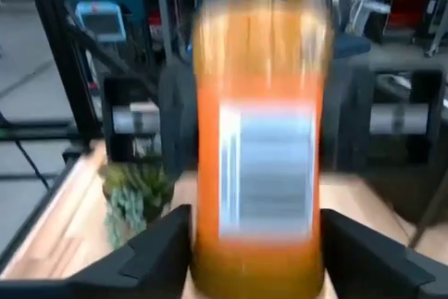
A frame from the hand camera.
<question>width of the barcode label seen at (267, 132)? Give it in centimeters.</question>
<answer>2.7 centimeters</answer>
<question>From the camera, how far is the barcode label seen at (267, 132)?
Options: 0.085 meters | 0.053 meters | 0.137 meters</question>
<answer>0.085 meters</answer>
